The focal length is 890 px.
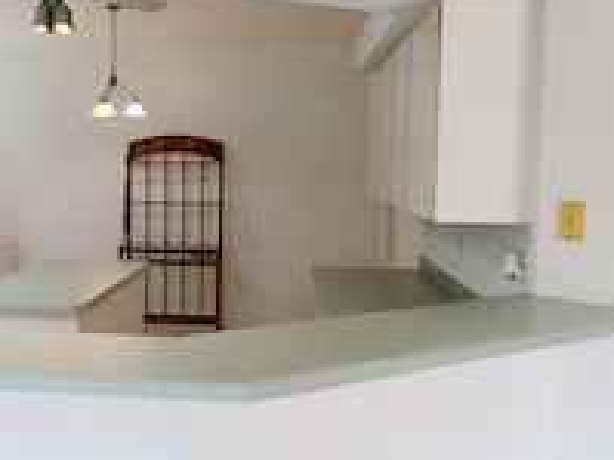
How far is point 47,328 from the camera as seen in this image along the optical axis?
3.69 metres

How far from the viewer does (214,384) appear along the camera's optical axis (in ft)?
5.73

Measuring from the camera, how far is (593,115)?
2834mm

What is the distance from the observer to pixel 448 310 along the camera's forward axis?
9.25ft

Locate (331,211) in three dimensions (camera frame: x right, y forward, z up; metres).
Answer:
(0.13, 7.51, 0.15)

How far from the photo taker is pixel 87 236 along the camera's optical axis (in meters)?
7.58

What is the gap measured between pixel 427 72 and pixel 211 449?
5.53ft

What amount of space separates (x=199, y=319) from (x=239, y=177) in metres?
1.24

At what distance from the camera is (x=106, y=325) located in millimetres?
4306

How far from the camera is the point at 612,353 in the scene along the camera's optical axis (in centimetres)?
284

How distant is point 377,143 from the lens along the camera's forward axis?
499cm

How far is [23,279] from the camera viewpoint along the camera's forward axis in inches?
170

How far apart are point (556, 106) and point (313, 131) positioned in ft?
15.3

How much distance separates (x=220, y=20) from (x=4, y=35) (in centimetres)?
182

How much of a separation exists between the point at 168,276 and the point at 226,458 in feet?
18.4

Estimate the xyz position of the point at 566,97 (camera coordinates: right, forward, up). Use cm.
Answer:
(71, 287, 38)

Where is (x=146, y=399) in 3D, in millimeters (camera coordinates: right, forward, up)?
(-351, 1886, -367)
